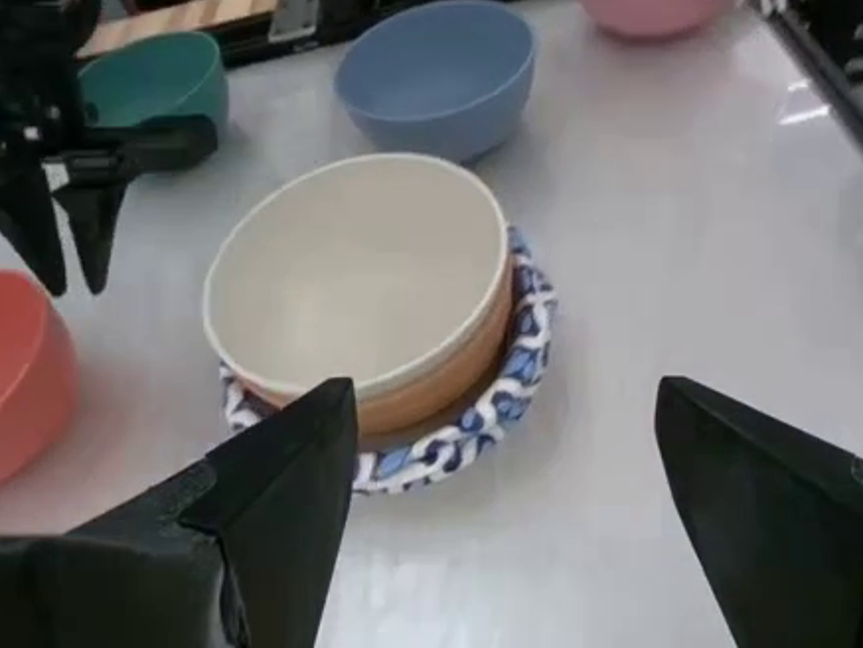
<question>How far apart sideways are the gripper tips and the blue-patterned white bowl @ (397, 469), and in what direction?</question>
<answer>left 1.3 in</answer>
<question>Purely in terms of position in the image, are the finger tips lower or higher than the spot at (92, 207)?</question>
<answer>lower</answer>
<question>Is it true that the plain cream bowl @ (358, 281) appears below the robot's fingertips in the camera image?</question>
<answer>no</answer>
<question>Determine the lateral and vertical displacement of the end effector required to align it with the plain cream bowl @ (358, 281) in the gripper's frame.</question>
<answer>left 2.5 in; down 2.6 in</answer>
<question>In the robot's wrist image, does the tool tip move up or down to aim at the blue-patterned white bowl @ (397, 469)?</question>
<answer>down</answer>
